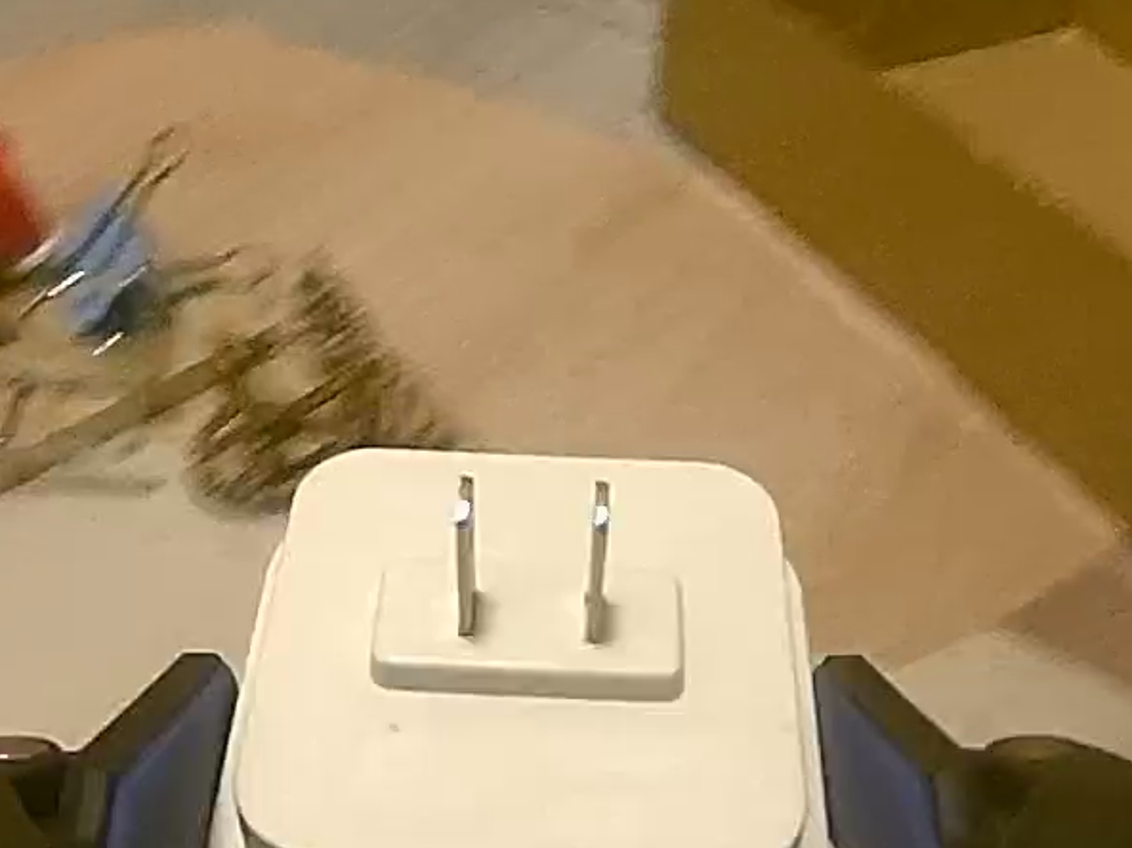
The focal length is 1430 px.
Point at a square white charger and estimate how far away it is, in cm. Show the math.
Position in the image: (520, 732)
Edge pixels: (234, 726), (817, 752)
Size in pixels = √((817 − 234)² + (752 − 726)²) = 584 px
Real size ≈ 5.3 cm
Distance from the camera = focal length × real size / size in pixels = 1430 × 5.3 / 584 = 13.0 cm
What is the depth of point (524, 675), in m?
0.128
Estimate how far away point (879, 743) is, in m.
0.117
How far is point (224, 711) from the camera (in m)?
0.132
